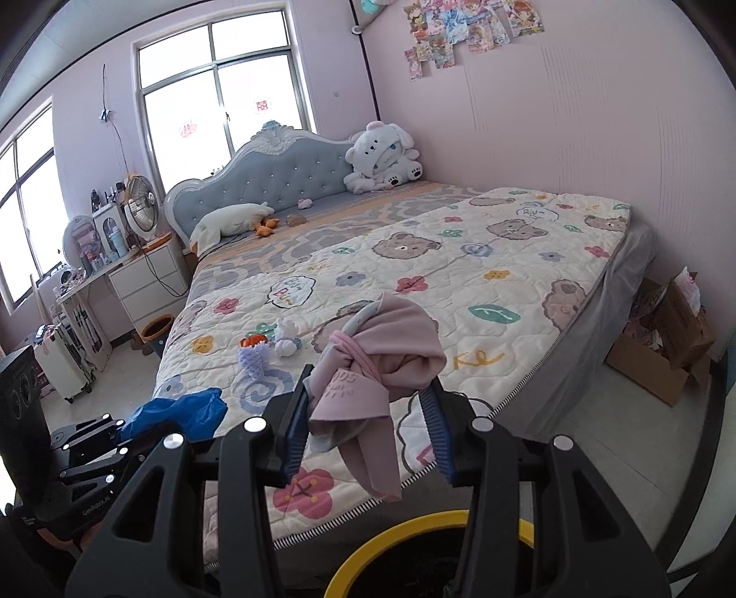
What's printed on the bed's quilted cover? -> Bears, flowers and leaves.
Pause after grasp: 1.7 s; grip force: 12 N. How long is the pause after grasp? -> The pause after grasp is 1.7 s.
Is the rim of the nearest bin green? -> No, it's yellow.
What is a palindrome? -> A palindrome is a word or phrase that reads the same forwards and backwards.
Identify the one closer to the camera: the bin at pixel x=413, y=529 or the blue tufted headboard at pixel x=276, y=180. -> the bin
how far is the bin at pixel x=413, y=529 from the surface at x=295, y=305 in real life -> 1.9 ft
How much farther from the camera is the bed at pixel x=459, y=258 than the spot at pixel x=287, y=343? -> 0.9 ft
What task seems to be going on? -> The gripper seems to be picking up a bundled pink cloth, perhaps to tidy the bed.
